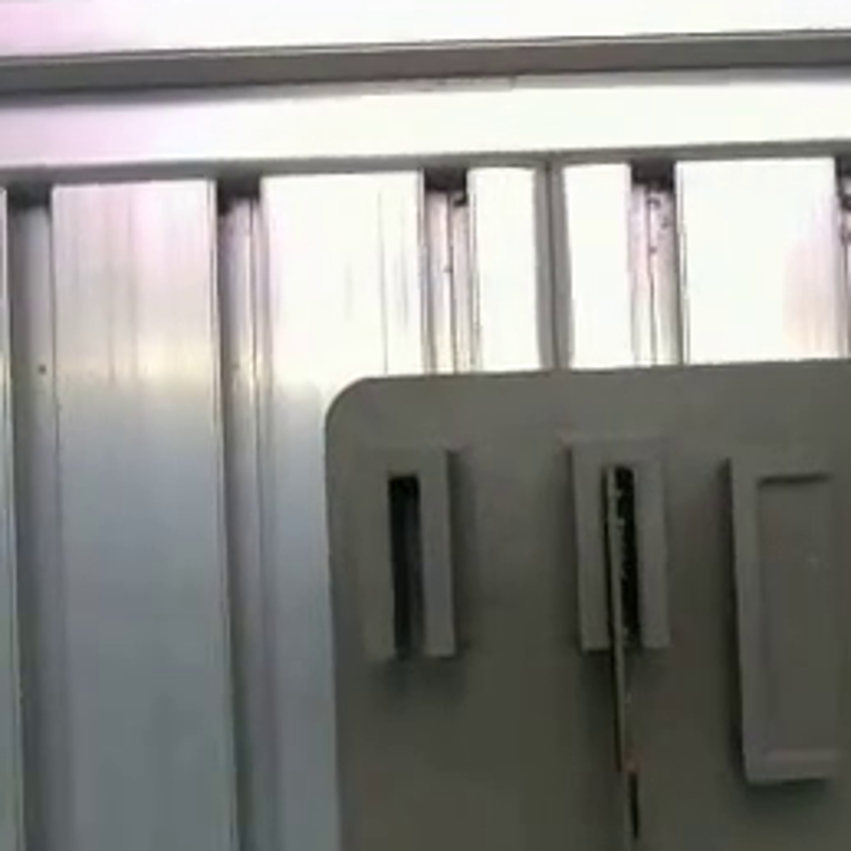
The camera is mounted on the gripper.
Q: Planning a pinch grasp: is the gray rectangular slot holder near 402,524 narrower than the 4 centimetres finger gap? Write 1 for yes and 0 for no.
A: 1
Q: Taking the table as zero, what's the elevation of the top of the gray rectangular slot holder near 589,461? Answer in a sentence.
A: Its top is 3.1 centimetres up.
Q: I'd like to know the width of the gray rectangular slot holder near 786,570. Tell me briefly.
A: About 1.9 centimetres across.
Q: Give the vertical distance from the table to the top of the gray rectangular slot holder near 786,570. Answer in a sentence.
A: It reaches 2.0 centimetres.
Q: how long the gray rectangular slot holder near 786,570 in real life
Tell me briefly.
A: Around 5.7 centimetres long.
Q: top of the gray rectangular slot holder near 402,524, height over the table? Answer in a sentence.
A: It reaches 3.1 centimetres.
